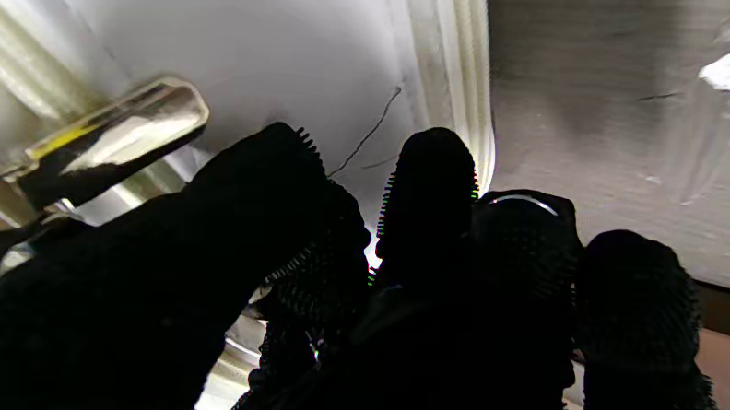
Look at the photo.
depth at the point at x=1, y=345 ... 5.6 cm
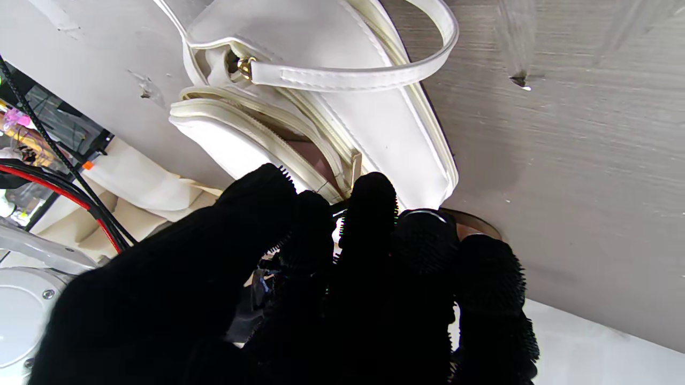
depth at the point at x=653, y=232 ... 23.8 cm
